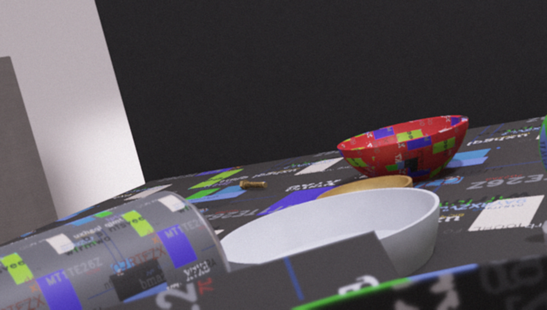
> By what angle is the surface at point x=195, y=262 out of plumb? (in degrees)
15
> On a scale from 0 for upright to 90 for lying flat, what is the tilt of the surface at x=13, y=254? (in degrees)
72
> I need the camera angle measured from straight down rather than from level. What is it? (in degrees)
83
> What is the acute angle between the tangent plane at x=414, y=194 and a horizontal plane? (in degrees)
80
